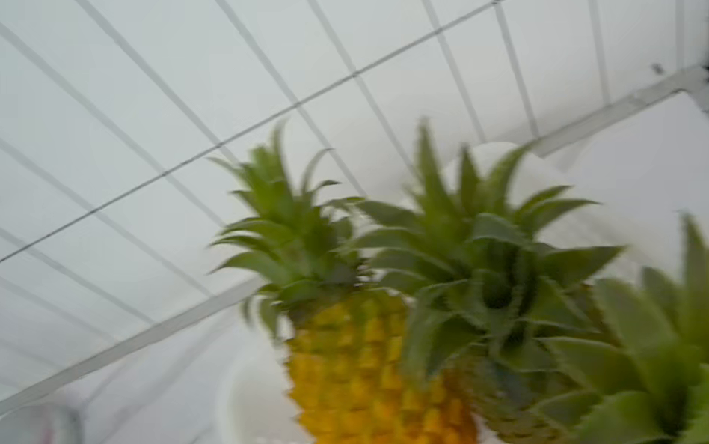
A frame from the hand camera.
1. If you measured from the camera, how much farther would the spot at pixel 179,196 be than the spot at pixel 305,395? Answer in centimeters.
22.0 cm.
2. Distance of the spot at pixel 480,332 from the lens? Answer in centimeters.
21.4 cm.
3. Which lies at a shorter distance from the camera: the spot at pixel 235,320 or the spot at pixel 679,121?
The spot at pixel 679,121.
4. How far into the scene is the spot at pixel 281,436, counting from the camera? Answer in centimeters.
33.9 cm.
